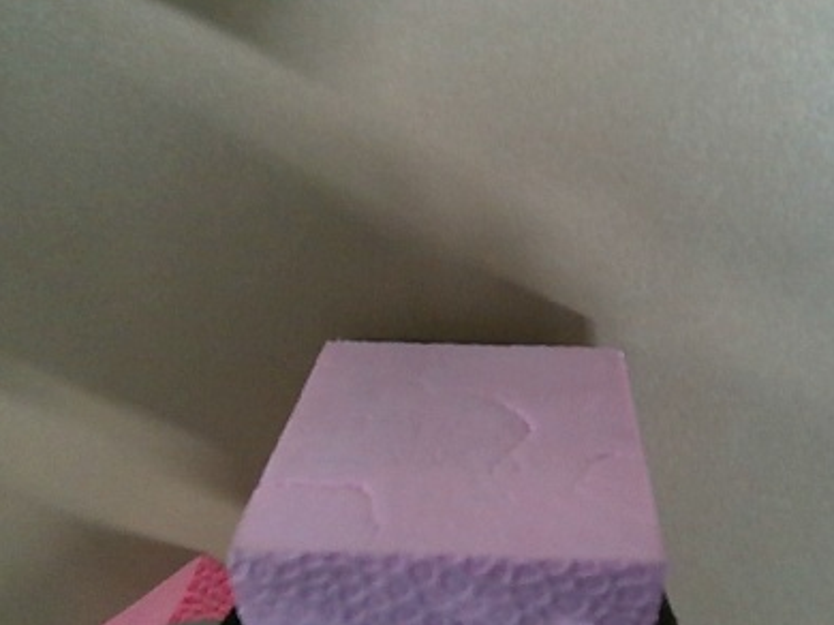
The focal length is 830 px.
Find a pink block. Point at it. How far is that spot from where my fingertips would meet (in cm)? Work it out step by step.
Where the fingertips would meet: pixel (463, 607), depth ~ 16.4 cm
Pink block: pixel (450, 563), depth ~ 11.0 cm
Forward = object depth - fingertip depth = 11.0 - 16.4 = -5.4 cm
Right of the fingertips ~ 0.2 cm
Down from the fingertips ~ -2.6 cm
Straight-line distance = sqrt(forward**2 + right**2 + down**2) = sqrt((-5.4)**2 + 0.2**2 + (-2.6)**2) = 6.0 cm
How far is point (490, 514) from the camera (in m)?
0.117
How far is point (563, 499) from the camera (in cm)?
12.0
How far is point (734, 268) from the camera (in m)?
0.169
